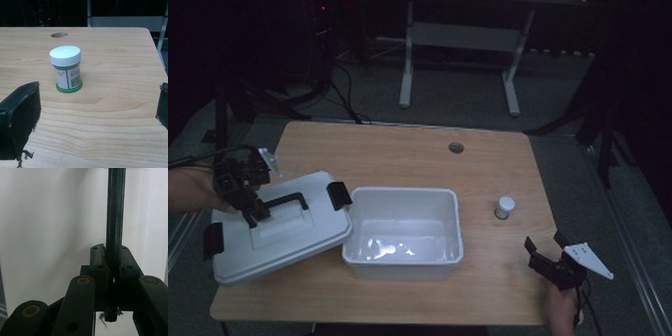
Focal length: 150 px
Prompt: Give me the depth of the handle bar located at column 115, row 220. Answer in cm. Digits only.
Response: 8.1

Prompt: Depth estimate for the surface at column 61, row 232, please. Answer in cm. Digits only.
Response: 17.6

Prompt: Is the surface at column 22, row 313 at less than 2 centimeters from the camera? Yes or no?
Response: no

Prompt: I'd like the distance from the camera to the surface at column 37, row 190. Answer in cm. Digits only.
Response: 16.6

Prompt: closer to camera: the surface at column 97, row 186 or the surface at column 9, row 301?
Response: surface at column 97, row 186

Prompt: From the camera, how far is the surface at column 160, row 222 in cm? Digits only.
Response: 17.2

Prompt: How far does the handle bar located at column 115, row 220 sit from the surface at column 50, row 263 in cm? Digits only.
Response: 12.2

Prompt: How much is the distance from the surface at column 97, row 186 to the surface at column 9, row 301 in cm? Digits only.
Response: 17.4

